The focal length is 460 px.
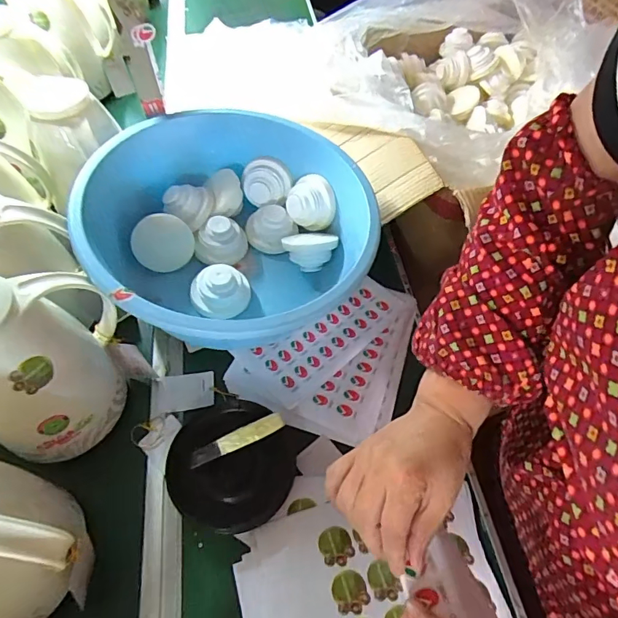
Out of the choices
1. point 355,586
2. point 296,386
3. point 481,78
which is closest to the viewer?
point 355,586

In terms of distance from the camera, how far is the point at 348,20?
1051mm

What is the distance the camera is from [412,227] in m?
0.735

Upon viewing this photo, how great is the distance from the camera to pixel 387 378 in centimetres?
59.0

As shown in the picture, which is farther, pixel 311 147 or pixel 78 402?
pixel 311 147

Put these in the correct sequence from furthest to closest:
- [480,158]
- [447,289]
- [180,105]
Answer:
[180,105] → [480,158] → [447,289]

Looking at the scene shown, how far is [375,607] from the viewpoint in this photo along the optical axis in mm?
444

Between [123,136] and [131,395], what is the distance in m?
0.343

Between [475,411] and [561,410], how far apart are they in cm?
8.8

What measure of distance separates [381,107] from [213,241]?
0.374 m

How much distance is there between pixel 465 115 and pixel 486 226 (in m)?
0.801

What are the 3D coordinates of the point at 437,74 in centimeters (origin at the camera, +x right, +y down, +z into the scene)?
(30.0, -54.8, 107.4)

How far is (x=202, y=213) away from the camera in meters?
0.658

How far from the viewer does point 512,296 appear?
13.88 inches

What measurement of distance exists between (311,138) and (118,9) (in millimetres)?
280

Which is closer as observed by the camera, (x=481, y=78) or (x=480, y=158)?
(x=480, y=158)

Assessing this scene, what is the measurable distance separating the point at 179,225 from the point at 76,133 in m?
0.170

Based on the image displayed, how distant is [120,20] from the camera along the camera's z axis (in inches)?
22.47

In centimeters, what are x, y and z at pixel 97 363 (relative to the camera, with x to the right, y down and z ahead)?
(-24.2, 6.2, 52.9)

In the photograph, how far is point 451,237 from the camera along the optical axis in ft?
2.517

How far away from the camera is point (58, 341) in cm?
46.5

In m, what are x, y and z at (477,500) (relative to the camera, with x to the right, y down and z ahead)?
(0.183, 0.209, 0.503)

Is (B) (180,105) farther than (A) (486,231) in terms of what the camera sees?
Yes
